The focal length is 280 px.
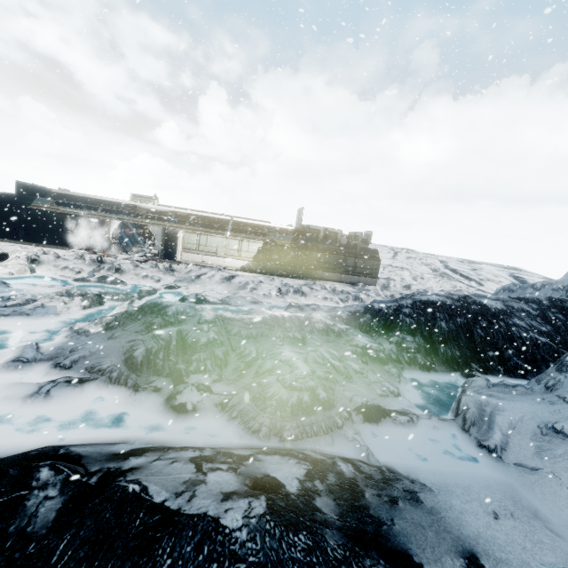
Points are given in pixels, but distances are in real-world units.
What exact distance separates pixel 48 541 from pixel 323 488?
365cm

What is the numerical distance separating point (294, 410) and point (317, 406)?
2.27 ft

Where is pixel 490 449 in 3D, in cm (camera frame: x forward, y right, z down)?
(713, 518, 415)

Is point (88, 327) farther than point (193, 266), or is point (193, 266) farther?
point (193, 266)

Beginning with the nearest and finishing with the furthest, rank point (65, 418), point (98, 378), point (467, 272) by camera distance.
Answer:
point (65, 418) < point (98, 378) < point (467, 272)

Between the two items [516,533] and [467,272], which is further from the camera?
[467,272]

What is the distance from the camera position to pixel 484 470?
6742 mm

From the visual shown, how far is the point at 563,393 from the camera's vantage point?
27.1ft

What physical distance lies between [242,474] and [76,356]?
22.9 ft

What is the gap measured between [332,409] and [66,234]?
25.8 m

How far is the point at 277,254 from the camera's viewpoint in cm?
2552

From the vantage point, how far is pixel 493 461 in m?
6.96

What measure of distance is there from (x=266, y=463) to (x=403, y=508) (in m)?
2.52

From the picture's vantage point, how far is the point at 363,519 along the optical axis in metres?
4.35

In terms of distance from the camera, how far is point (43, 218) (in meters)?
22.8

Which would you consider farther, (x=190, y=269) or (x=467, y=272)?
(x=467, y=272)

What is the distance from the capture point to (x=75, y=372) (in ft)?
25.9

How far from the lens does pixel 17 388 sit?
7.00m

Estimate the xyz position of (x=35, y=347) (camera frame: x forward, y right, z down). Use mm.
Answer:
(8844, -7724, 1976)

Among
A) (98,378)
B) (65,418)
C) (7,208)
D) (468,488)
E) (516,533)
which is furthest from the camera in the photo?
(7,208)

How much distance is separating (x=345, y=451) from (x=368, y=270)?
859 inches

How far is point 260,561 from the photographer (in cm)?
306

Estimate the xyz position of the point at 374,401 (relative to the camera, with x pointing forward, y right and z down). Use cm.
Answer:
(867, 275, 359)
